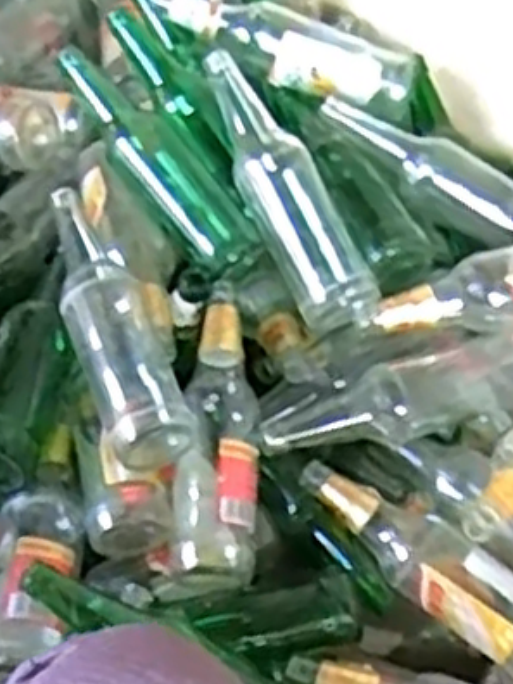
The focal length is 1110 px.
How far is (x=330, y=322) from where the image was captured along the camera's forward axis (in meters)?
0.963

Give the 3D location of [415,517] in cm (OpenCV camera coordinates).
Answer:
(13.9, 15.4, 95.8)

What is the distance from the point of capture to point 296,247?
3.356 ft

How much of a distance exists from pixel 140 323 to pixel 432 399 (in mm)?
277

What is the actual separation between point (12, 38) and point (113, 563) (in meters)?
0.625

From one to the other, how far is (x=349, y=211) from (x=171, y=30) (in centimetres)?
24.6

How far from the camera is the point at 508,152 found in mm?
1160

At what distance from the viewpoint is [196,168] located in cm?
105.0

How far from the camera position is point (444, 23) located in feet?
3.885

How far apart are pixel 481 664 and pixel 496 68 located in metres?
0.598

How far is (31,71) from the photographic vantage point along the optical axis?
4.200ft

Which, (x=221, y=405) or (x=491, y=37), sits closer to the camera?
(x=221, y=405)

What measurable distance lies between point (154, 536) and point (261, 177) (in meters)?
0.333

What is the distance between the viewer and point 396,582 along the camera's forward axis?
89.6 centimetres

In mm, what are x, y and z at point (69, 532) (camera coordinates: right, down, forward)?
(-156, 160, 919)

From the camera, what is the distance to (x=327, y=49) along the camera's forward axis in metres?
1.128

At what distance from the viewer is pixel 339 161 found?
3.598 feet

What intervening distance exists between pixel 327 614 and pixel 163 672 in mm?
477

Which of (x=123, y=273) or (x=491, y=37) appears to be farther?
(x=491, y=37)

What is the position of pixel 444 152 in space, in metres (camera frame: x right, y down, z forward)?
(0.178, -0.177, 1.063)
